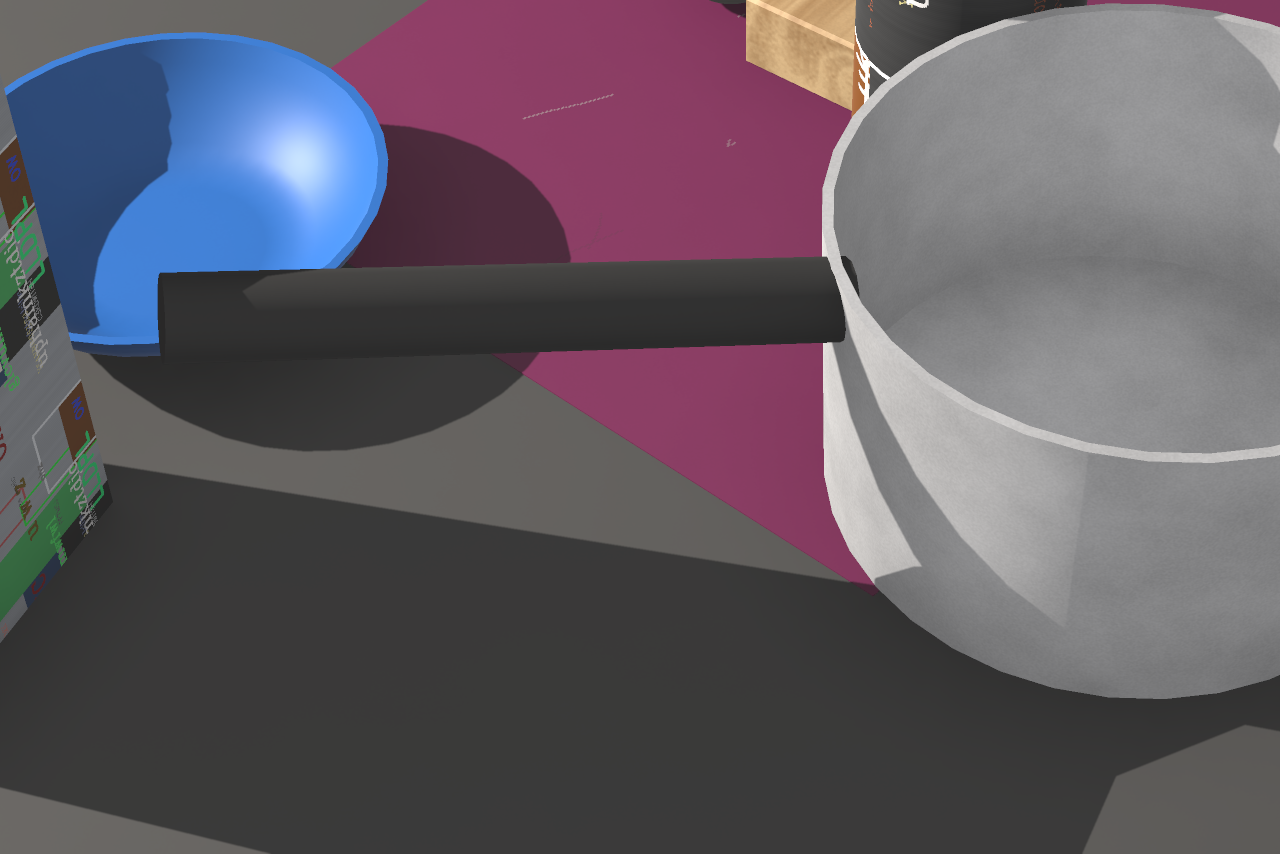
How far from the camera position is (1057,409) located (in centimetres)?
76.8

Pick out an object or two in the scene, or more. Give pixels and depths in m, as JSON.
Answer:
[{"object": "pot", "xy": [1018, 284], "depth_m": 0.802}]

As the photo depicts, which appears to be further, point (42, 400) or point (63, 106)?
point (63, 106)

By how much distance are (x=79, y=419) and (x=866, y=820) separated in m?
0.24

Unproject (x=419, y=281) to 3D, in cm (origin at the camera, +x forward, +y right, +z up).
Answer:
(65.3, -5.3, 3.5)

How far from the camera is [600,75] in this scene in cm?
87.9

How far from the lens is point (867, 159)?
0.73 meters

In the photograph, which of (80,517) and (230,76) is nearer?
(80,517)

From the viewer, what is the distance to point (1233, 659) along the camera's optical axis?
69.4 centimetres

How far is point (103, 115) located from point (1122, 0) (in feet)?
1.10

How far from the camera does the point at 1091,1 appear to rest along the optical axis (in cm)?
89.7

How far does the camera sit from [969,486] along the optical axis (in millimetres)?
665

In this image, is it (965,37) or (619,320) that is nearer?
(619,320)

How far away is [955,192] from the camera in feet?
2.55

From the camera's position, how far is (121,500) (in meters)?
0.76

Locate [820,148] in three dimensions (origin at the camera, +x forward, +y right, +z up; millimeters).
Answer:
(852, 57, 88)

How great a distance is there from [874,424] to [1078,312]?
133mm

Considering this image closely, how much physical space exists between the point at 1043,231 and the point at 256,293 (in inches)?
10.44
